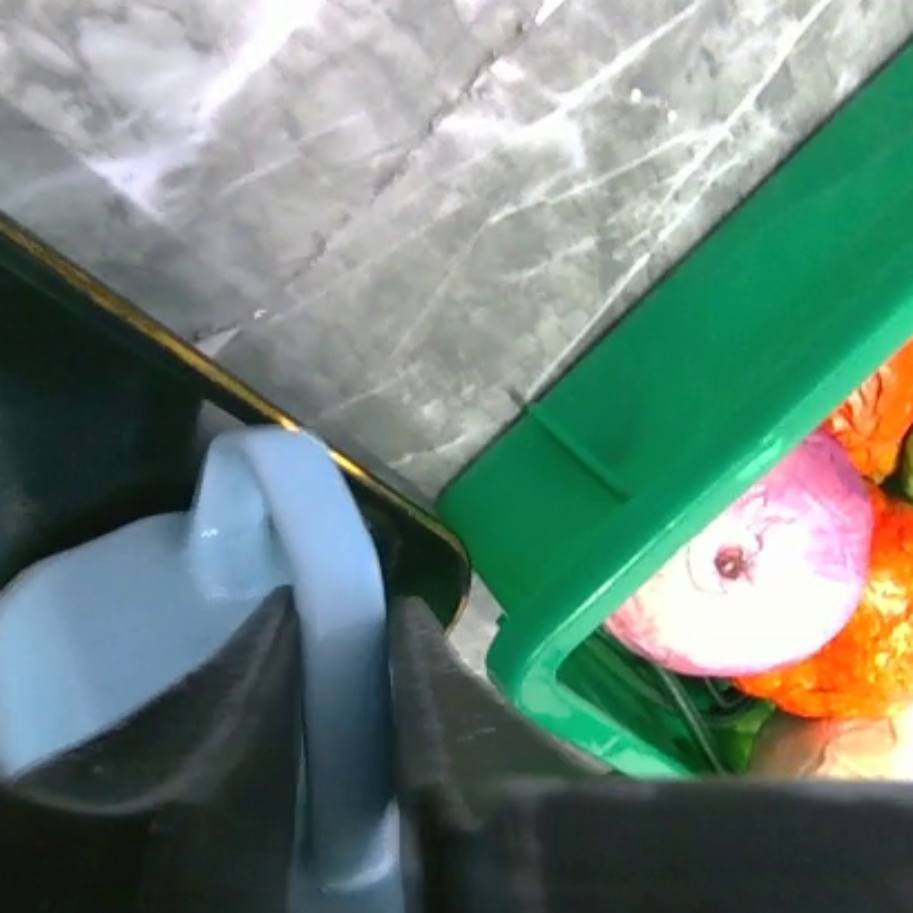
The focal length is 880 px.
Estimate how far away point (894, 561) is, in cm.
25.1
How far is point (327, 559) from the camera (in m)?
0.126
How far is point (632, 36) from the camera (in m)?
0.176
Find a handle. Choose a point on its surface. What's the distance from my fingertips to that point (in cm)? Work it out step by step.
Where the fingertips would meet: pixel (350, 607), depth ≈ 14.9 cm
Handle: pixel (271, 492), depth ≈ 13.1 cm
Forward = object depth - fingertip depth = 13.1 - 14.9 = -1.8 cm
Right of the fingertips ≈ -1.1 cm
Down from the fingertips ≈ -1.9 cm
Total distance = sqrt(forward^2 + right^2 + down^2) = sqrt((-1.8)^2 + (-1.1)^2 + (-1.9)^2) = 2.8 cm
